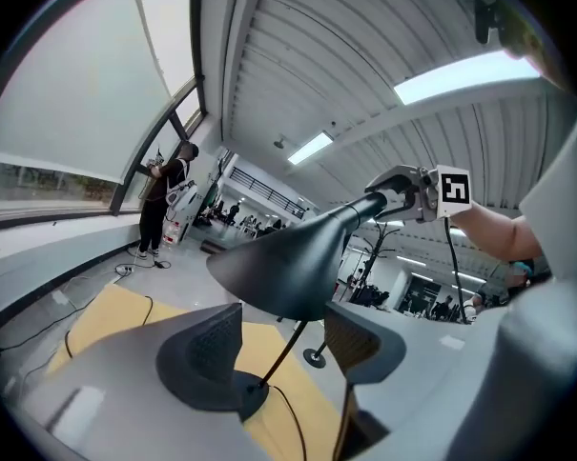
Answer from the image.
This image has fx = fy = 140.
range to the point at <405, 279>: 165.7in.
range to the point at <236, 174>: 168.8in.
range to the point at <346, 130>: 70.5in.
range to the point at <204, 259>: 101.5in.
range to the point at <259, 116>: 87.9in.
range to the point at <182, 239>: 100.3in.
